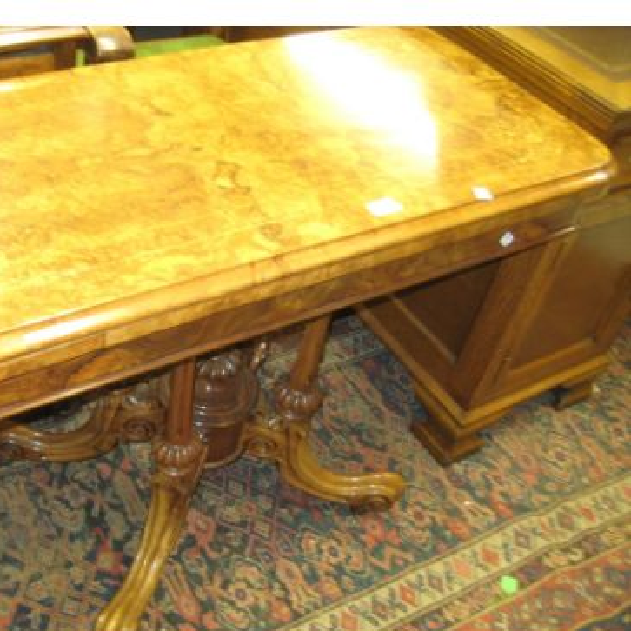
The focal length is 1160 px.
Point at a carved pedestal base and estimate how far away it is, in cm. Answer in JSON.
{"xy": [199, 445], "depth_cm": 184.0}
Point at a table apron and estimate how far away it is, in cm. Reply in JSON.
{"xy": [223, 329], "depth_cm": 142.7}
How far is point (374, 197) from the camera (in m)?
1.471
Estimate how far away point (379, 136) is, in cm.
156.5
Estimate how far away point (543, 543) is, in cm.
202.6
